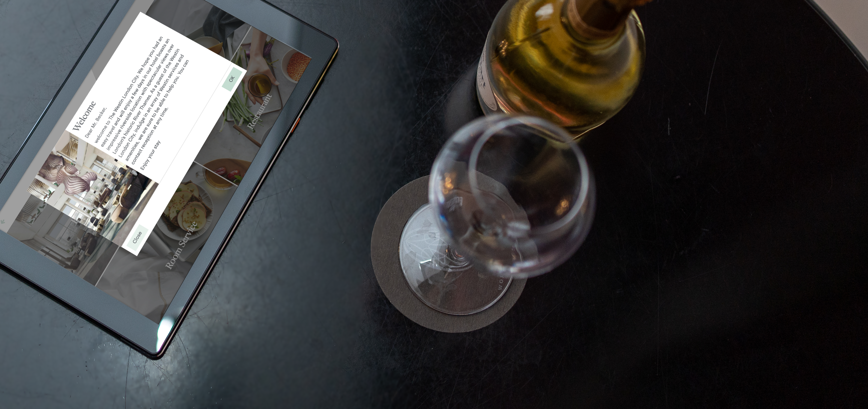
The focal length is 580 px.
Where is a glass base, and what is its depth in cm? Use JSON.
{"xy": [444, 269], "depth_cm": 37.6}
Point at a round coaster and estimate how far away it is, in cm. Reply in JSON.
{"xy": [397, 277], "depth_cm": 37.6}
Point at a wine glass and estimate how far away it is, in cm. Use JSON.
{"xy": [496, 213], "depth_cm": 28.5}
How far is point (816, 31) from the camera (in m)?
0.416
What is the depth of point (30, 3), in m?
0.389
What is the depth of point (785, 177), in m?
0.412
